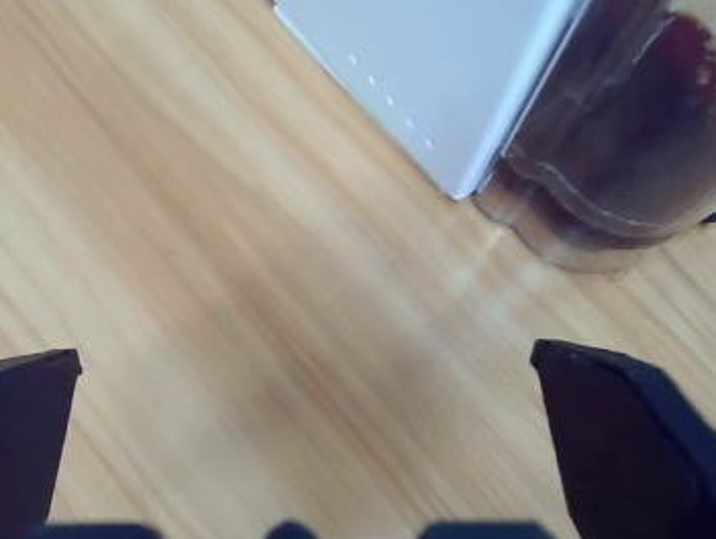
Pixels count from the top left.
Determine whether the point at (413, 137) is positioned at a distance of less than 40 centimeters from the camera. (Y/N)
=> Y
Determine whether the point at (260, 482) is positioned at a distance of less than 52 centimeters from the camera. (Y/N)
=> Y
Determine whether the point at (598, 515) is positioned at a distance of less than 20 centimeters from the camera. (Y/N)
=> Y
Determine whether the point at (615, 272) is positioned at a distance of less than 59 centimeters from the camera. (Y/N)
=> Y
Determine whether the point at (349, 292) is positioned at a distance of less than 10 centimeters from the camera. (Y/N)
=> N
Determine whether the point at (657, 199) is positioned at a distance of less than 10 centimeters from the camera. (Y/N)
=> N
